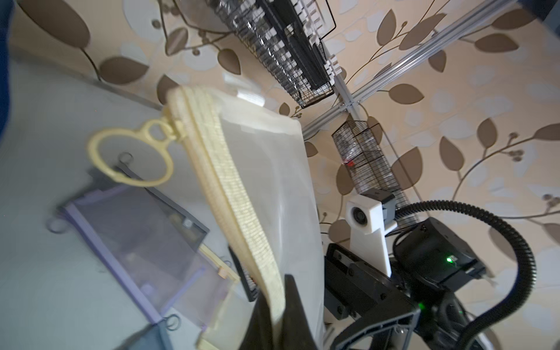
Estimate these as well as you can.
Query: Which sits closer to the camera, the spot at pixel column 153, row 72 or the spot at pixel column 505, row 55, in this frame?
Result: the spot at pixel column 153, row 72
Query: depth of the spot at pixel column 76, row 148
Result: 34.6 cm
Query: How far would I have to move to get from the spot at pixel column 153, row 72 to the spot at pixel column 386, row 304 in a straight line?
Result: 60.7 cm
Query: The spot at pixel column 168, row 210 or the spot at pixel column 351, row 60, which one's closer?
Result: the spot at pixel column 168, row 210
Query: Can you see whether the spot at pixel column 140, row 21 or the spot at pixel column 386, row 304 is farther from the camera?
Result: the spot at pixel column 140, row 21
Query: How far from the spot at pixel column 140, row 21 is the spot at pixel column 168, row 210?
Result: 35.8 cm
